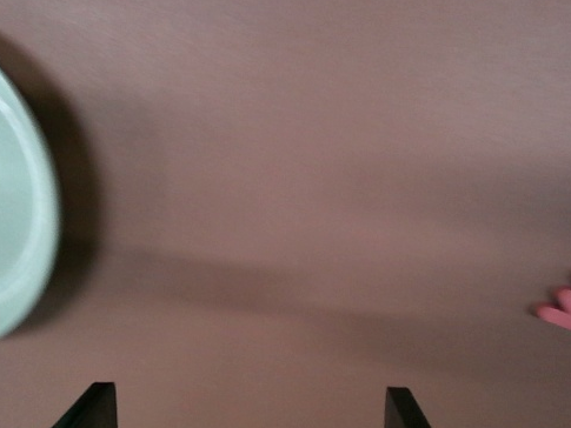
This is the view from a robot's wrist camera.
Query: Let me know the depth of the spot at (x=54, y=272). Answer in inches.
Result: 10.8
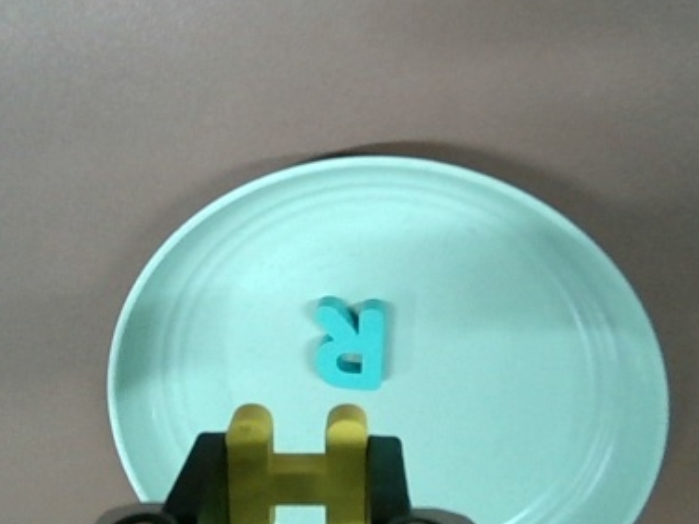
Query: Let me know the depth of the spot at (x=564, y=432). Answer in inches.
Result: 11.0
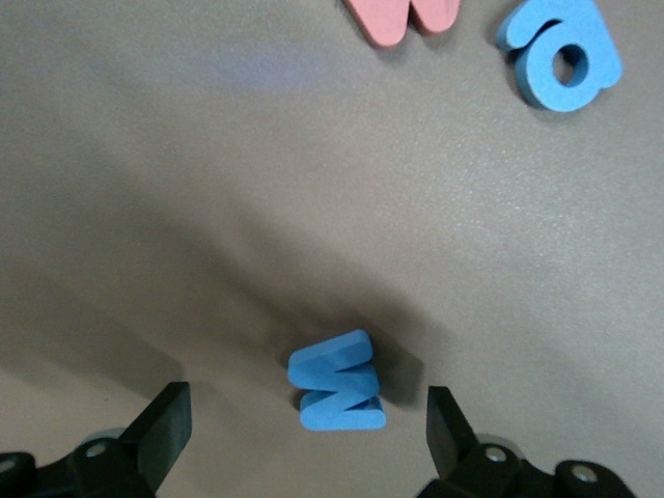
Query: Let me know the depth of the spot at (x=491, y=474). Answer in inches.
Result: 3.8
